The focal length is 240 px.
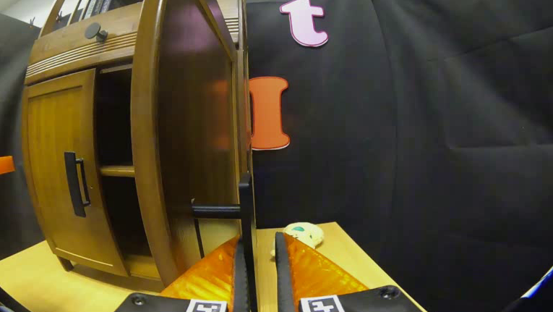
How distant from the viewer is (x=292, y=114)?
3.119ft

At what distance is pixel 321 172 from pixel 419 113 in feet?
1.690

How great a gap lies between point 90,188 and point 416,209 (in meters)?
1.073

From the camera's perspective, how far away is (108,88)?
1.247 feet

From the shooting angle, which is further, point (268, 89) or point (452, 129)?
point (268, 89)

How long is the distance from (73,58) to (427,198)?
120.7 centimetres

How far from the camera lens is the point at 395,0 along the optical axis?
31.28 inches

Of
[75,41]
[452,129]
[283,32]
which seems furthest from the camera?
[283,32]

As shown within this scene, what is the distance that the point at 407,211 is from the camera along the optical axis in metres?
0.863

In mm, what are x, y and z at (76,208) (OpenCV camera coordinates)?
(-375, 127, 308)

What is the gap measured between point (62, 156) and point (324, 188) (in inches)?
37.28

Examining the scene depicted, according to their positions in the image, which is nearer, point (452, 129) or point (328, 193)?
point (452, 129)

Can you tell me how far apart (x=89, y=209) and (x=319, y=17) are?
1204mm

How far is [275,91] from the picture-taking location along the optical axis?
3.066ft

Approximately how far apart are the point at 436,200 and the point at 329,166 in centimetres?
49.7

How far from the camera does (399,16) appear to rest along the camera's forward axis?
80.4 centimetres

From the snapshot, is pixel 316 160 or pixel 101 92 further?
pixel 316 160

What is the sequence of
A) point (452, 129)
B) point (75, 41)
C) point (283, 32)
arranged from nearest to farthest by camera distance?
1. point (75, 41)
2. point (452, 129)
3. point (283, 32)

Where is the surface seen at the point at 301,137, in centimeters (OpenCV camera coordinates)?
(10.7, -8.8, 96.5)

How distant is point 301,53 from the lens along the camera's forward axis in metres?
0.922

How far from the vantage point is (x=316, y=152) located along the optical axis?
3.197 feet

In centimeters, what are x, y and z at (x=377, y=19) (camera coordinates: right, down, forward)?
(55.1, -77.4, 91.7)

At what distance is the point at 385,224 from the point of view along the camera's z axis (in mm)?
992
